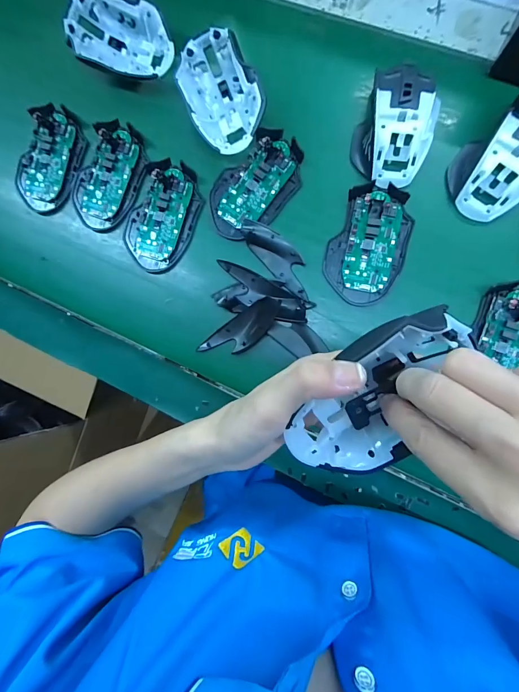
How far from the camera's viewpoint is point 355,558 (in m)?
0.231

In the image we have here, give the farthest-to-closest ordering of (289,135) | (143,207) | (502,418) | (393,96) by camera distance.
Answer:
1. (289,135)
2. (143,207)
3. (393,96)
4. (502,418)

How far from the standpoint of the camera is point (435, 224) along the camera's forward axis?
32.0cm

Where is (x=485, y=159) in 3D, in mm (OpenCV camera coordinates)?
(202, -166, 292)

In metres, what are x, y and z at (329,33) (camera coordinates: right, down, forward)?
(0.076, -0.340, 0.356)

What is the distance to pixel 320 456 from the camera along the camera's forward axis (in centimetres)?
19.9

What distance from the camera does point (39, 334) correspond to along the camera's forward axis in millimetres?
369

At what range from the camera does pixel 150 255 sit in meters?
0.356

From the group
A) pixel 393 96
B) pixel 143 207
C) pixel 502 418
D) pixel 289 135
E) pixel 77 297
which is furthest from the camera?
pixel 289 135

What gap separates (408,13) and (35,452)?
0.666 meters

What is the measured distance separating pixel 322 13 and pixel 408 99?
15.3cm

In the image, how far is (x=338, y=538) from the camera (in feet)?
0.799

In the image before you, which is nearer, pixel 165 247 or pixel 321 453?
pixel 321 453

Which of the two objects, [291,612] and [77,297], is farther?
[77,297]

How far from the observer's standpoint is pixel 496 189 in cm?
30.3

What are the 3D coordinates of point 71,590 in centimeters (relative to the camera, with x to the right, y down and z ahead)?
(-12.8, 16.7, 22.3)

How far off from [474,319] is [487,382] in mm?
219

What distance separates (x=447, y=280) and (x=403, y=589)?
25.9 cm

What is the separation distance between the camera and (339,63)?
0.370 metres

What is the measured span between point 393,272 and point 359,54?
247mm

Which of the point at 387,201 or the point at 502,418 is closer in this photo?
the point at 502,418

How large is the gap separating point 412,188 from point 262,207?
149 millimetres

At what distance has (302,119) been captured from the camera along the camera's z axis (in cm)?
43.7
